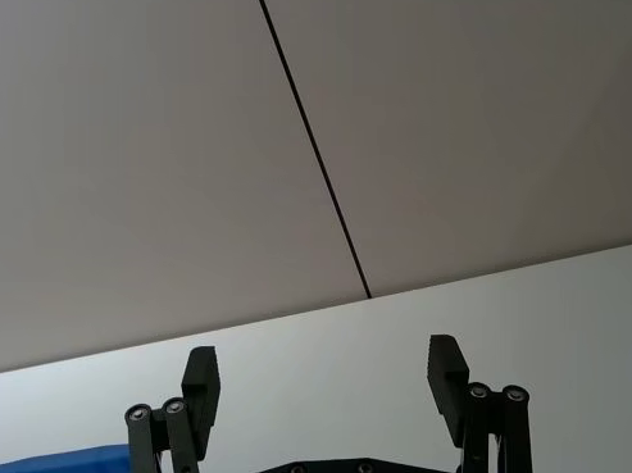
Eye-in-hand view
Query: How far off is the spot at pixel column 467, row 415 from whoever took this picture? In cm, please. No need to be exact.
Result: Roughly 14 centimetres.
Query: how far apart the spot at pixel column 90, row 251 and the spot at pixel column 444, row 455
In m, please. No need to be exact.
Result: The distance is about 0.46 metres.
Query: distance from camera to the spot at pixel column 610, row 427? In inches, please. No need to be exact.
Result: 13 inches, roughly.
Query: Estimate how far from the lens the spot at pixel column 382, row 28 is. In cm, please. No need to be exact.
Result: I'd estimate 44 centimetres.
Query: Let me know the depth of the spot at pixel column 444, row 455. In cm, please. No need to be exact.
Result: It's roughly 37 centimetres from the lens.
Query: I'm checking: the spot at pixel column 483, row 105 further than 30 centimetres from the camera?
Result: yes
